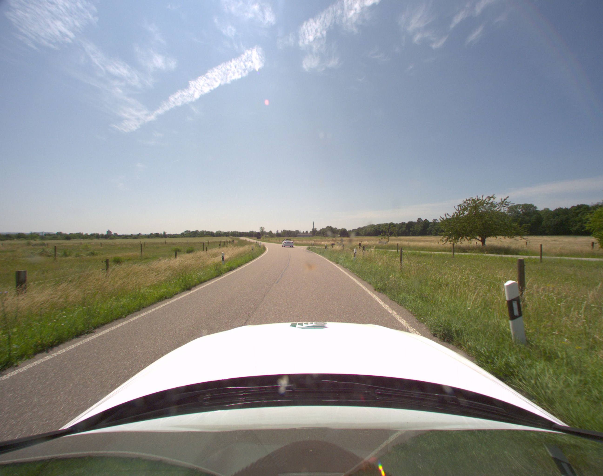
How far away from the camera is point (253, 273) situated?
11.2m

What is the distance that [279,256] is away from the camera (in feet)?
70.2

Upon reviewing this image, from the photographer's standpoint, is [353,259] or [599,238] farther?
[599,238]

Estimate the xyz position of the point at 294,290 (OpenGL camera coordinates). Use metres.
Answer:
(-0.35, -1.65, -6.97)

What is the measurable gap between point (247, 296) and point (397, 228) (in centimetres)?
3423

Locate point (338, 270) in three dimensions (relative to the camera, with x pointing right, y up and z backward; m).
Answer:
(1.61, -1.69, -11.22)

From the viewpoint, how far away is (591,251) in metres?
20.1

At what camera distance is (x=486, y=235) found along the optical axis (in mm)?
25646

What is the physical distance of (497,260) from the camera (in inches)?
725

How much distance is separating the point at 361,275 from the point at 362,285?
124 centimetres

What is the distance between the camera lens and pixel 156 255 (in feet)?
114

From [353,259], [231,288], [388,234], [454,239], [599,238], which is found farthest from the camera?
[388,234]

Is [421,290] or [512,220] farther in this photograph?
[512,220]

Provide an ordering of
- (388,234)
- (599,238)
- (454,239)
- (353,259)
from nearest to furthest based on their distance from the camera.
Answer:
(353,259) < (599,238) < (454,239) < (388,234)

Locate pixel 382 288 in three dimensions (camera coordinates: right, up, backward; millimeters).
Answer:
(2149, -1437, -6285)

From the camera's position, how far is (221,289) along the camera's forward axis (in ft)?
25.3

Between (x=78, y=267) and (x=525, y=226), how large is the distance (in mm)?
47118

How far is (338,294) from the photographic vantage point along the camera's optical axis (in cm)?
638

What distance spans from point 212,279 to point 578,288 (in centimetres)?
1378

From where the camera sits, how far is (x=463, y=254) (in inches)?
1024

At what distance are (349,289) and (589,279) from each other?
38.4ft

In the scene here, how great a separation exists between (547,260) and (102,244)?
98275mm

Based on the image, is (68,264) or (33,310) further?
(68,264)
